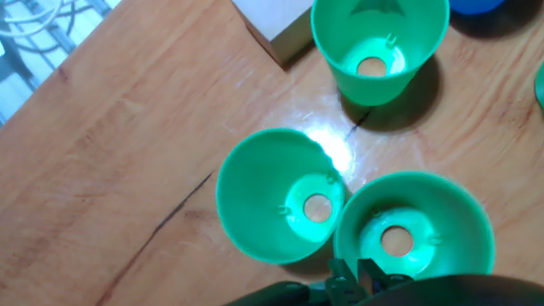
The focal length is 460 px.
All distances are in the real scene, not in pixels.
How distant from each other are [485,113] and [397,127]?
6.2 cm

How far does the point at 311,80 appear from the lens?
1.183ft

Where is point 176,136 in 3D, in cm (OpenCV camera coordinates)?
(-7.8, -1.3, 37.6)

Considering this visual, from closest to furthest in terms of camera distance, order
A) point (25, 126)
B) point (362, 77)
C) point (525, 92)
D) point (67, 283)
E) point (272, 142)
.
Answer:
point (362, 77) < point (272, 142) < point (525, 92) < point (67, 283) < point (25, 126)

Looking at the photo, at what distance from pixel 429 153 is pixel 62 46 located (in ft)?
1.06

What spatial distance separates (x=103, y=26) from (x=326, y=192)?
24.1cm

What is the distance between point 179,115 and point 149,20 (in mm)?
88

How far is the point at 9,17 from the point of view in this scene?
425 mm

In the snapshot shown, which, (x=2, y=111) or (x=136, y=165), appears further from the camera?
(x=2, y=111)

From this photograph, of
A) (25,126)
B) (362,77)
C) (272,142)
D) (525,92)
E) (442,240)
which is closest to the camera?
(362,77)

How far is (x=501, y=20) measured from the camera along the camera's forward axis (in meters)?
0.34

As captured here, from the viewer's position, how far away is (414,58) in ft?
1.09

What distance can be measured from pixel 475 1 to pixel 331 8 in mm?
104

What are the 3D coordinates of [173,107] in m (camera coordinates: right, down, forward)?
(-0.082, -0.038, 0.380)

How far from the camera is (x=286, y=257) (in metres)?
0.27

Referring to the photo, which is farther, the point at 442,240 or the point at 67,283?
the point at 67,283

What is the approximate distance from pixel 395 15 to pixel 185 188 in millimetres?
203

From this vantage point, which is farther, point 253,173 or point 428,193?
point 253,173

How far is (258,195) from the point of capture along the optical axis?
31.4 centimetres

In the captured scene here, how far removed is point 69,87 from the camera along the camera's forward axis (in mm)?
401

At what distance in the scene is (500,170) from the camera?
324 millimetres

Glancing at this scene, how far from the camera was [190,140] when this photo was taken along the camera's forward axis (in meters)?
0.37

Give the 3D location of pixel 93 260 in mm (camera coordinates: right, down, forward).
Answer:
(-144, 87, 373)
